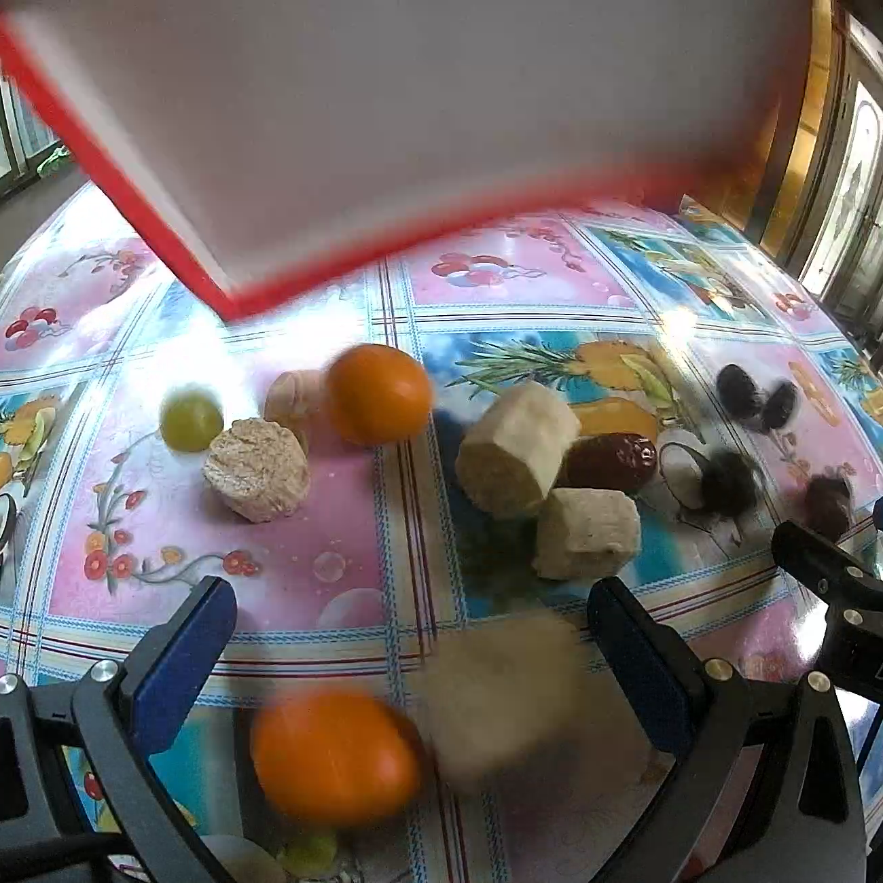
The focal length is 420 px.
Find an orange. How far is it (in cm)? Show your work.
Location: (377, 390)
Endpoints: (325, 401), (431, 385)
Span in pixels = sqrt((431 - 325)^2 + (401 - 385)^2) = 107 px
Actual span ≈ 3.2 cm
Depth = focal length * actual span / span in pixels = 420 * 3.2 / 107 = 12.6 cm
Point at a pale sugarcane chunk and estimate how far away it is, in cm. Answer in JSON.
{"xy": [513, 452], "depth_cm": 11.0}
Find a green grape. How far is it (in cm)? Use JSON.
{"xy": [192, 421], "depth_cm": 13.2}
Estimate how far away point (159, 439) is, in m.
0.147
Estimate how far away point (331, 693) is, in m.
0.097
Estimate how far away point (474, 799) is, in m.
0.079
